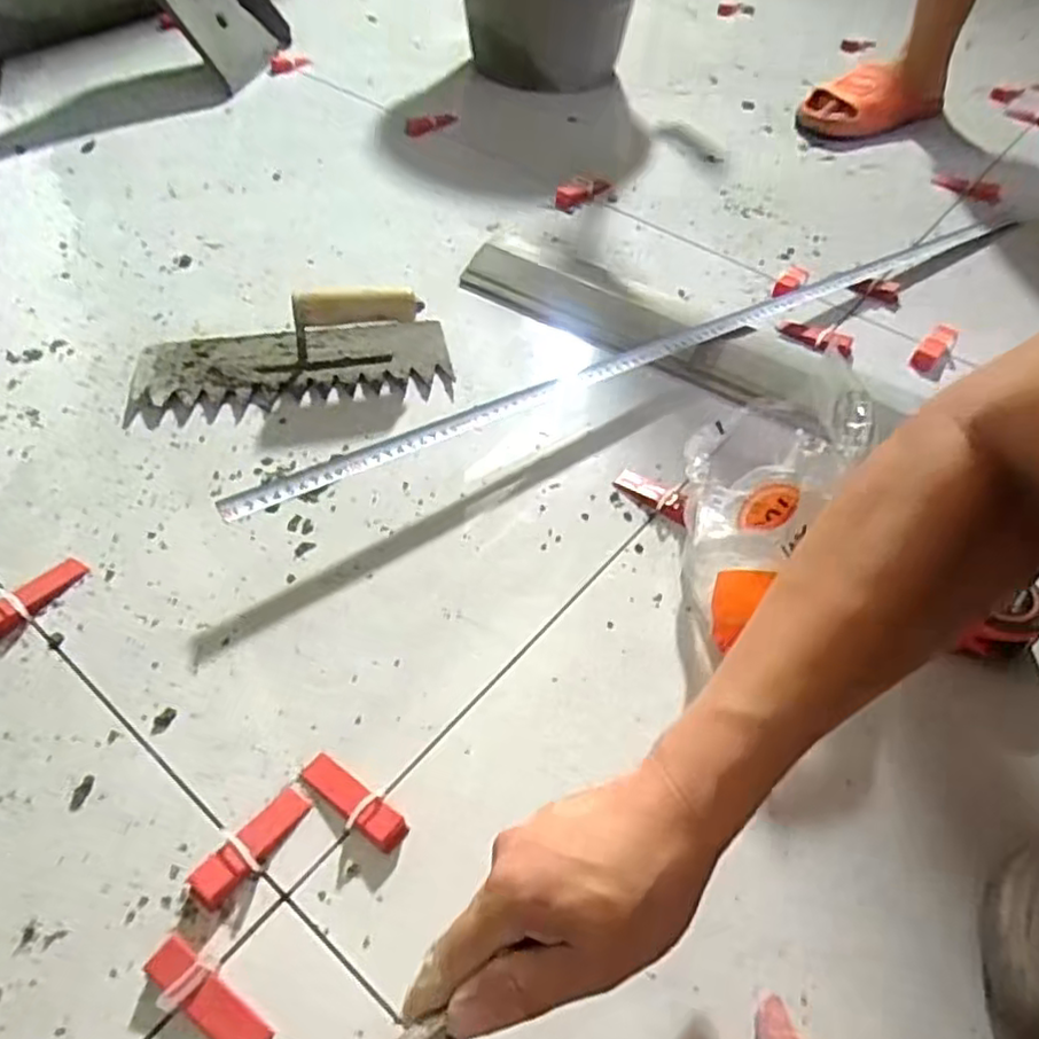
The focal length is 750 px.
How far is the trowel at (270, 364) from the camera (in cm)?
67.6
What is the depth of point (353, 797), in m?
0.44
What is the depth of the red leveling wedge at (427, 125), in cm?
103.0
